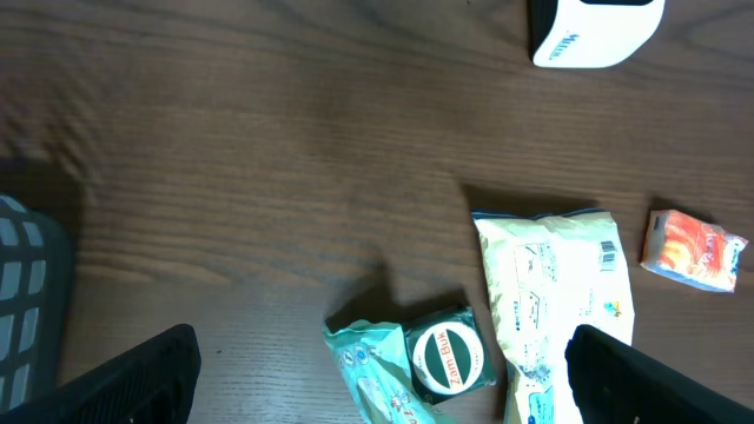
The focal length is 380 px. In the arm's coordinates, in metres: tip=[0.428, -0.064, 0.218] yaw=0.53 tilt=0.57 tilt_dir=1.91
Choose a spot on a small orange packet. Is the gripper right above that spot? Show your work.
Small orange packet: at (692, 252)
Where the gripper would land: (346, 282)
Error right in the picture ~ 0.284 m
Error up in the picture ~ 0.026 m
Picture right, in the arm's axes = (cos(yaw), sin(yaw)) = (cos(0.53), sin(0.53)) = (0.863, 0.506)
Picture up, in the arm's axes = (-sin(yaw), cos(yaw)) = (-0.506, 0.863)
Move = error right * picture right + error up * picture up = 0.284 * (0.863, 0.506) + 0.026 * (-0.506, 0.863) = (0.232, 0.166) m
New position = tip + move = (0.428, -0.064) + (0.232, 0.166) = (0.660, 0.102) m
Distance to move = sqrt(0.232**2 + 0.166**2) = 0.285 m
Lined up (within 0.02 m)? 0.285 >= 0.02, so no
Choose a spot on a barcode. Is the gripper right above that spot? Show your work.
Barcode: at (608, 247)
Where the gripper would land: (346, 282)
Error right in the picture ~ 0.200 m
Error up in the picture ~ 0.029 m
Picture right, in the arm's axes = (cos(yaw), sin(yaw)) = (cos(0.53), sin(0.53)) = (0.863, 0.506)
Picture up, in the arm's axes = (-sin(yaw), cos(yaw)) = (-0.506, 0.863)
Move = error right * picture right + error up * picture up = 0.200 * (0.863, 0.506) + 0.029 * (-0.506, 0.863) = (0.158, 0.126) m
New position = tip + move = (0.428, -0.064) + (0.158, 0.126) = (0.586, 0.062) m
Distance to move = sqrt(0.158**2 + 0.126**2) = 0.202 m
Lined up (within 0.02 m)? 0.202 >= 0.02, so no
